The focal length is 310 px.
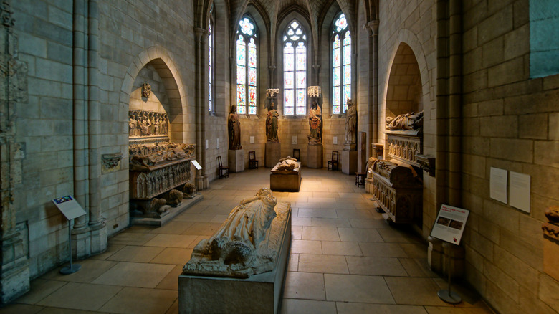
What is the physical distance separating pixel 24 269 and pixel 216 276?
2.61 m

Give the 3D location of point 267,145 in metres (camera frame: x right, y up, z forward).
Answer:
(-0.59, 0.59, 15.39)

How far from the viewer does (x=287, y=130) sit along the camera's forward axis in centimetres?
1614

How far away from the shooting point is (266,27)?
1555cm

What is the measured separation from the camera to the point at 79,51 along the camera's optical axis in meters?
4.62

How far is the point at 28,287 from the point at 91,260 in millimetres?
890

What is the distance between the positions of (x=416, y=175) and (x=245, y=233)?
3.64 m

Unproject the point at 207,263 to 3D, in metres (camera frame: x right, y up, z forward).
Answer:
(-0.71, -1.05, 3.02)

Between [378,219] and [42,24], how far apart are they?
6.66 m

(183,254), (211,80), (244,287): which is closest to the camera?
(244,287)

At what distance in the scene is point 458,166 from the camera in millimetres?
4035

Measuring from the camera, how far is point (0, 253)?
11.5 feet

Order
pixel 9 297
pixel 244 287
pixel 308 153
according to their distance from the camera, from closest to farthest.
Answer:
pixel 244 287, pixel 9 297, pixel 308 153

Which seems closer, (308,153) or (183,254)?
(183,254)

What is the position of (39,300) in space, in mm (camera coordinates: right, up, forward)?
(-2765, -1652, 3531)

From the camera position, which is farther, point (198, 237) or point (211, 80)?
point (211, 80)

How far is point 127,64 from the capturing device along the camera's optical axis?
602 centimetres

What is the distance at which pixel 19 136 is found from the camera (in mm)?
3852

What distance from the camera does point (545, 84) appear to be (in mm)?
2619

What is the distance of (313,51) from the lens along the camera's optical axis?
51.2 feet

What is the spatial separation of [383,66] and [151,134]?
6409mm

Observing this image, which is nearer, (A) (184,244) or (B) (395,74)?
(A) (184,244)

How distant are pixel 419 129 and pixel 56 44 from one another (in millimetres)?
5800
